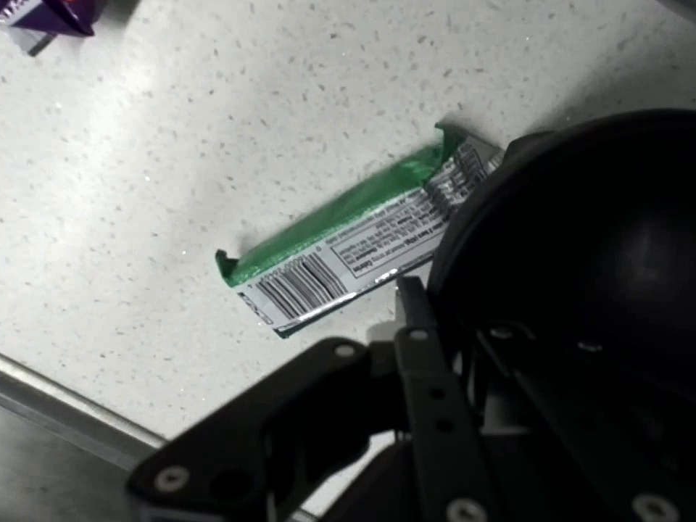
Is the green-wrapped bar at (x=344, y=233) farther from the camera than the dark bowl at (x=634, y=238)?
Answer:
Yes
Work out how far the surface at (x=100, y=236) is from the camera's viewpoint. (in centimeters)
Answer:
25.2 centimeters
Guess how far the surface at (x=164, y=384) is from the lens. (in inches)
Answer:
11.7 inches
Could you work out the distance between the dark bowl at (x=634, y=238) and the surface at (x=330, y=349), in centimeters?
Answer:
11.8 centimeters
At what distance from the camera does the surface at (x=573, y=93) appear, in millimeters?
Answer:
199 millimeters
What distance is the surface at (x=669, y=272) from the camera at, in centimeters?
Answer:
18.0 centimeters
